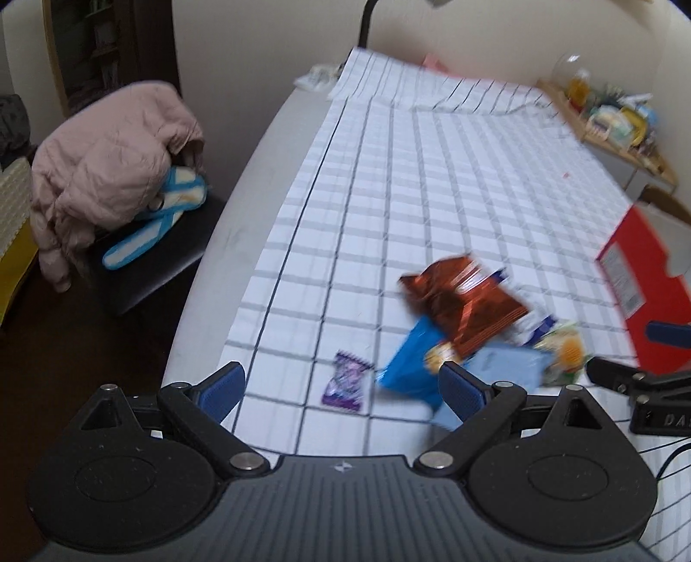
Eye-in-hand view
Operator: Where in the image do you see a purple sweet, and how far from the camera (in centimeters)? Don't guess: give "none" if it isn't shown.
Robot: (345, 381), 23.4cm
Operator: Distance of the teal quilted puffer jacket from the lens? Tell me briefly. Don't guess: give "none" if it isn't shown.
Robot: none
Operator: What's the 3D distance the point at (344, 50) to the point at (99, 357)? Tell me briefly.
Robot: Looks like 125.9cm.
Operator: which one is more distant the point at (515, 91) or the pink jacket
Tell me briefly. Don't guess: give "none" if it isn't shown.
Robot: Looks like the point at (515, 91).
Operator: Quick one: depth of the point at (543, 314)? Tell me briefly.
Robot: Roughly 27.4cm.
